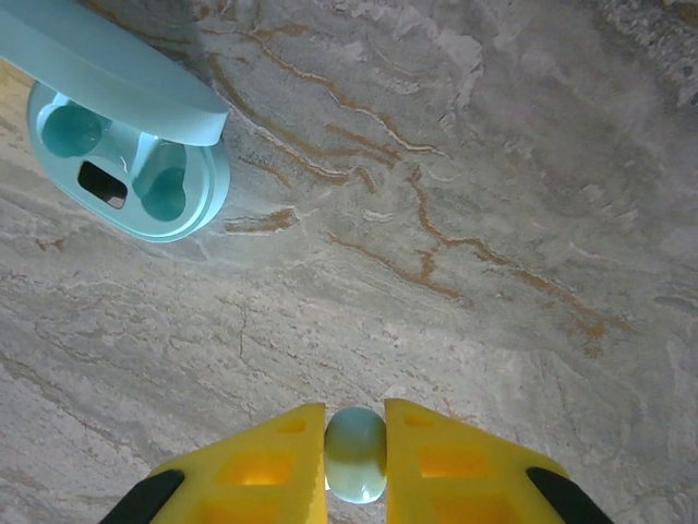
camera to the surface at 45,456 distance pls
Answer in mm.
183
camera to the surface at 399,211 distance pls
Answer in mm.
124
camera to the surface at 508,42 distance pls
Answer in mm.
106
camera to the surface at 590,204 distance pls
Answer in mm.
113
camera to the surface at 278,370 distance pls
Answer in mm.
147
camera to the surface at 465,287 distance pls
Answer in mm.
126
